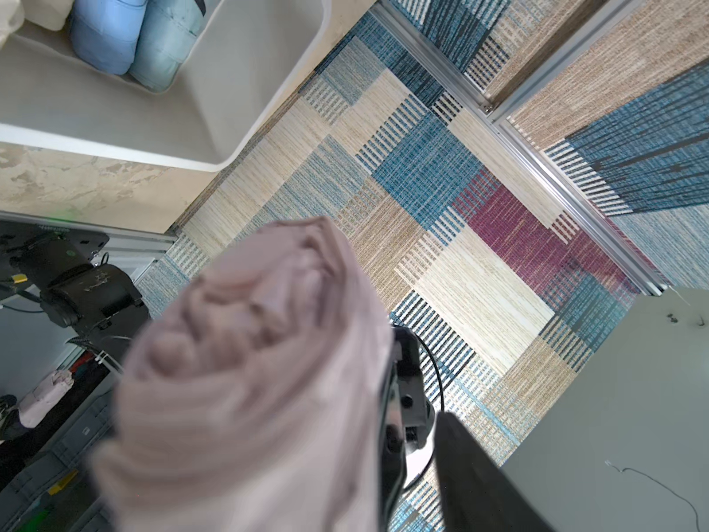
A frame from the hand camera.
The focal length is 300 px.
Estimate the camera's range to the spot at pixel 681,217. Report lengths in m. Approx. 0.567 m
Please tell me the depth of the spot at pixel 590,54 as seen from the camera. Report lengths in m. Approx. 0.482 m
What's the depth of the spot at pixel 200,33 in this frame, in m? Approx. 0.323 m
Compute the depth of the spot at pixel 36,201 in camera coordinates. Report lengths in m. Approx. 0.359 m
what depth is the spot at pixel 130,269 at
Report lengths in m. Approx. 0.643 m
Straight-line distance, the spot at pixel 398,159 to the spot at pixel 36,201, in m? Approx. 0.647 m
